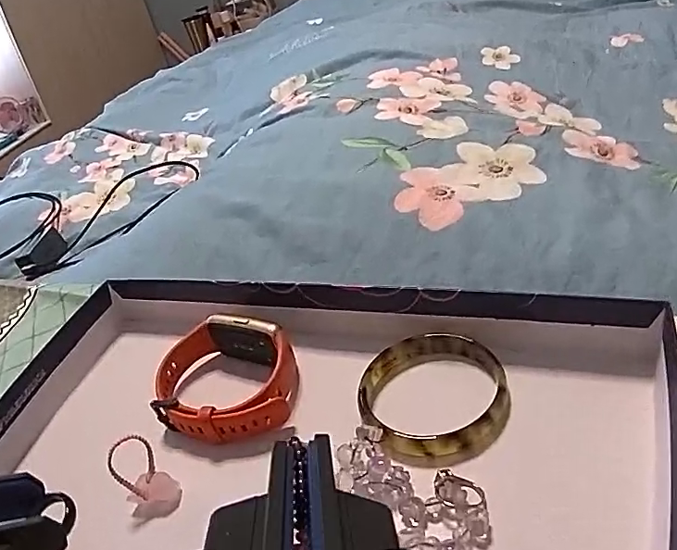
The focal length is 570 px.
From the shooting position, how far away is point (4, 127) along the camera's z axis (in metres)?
2.250

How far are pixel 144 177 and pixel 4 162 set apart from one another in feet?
5.546

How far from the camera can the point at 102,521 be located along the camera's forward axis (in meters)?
0.215

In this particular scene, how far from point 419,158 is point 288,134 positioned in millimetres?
173

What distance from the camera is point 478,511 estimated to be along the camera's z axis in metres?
0.185

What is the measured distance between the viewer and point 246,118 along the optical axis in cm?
90.0

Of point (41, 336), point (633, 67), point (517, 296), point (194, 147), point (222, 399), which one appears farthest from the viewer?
point (194, 147)

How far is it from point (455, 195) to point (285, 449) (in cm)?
39.3

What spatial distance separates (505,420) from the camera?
0.213 metres

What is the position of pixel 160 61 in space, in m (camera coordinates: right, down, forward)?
(-0.928, -1.158, 2.795)

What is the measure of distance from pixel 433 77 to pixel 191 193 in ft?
1.174

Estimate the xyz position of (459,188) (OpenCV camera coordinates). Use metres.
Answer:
(0.107, -0.077, 0.490)

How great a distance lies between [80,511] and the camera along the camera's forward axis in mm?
221

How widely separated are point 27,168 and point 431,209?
0.902 meters

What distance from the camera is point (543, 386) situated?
0.224 m

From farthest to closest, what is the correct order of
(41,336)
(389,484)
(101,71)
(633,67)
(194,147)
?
(101,71), (194,147), (633,67), (41,336), (389,484)

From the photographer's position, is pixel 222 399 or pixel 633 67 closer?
pixel 222 399

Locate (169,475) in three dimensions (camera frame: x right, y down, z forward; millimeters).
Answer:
(-73, 87, 229)

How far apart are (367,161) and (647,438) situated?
0.394m

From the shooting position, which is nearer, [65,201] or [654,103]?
[654,103]

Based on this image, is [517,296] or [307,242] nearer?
[517,296]

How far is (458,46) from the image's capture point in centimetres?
81.1

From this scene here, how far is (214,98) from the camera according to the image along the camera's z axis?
109.2cm
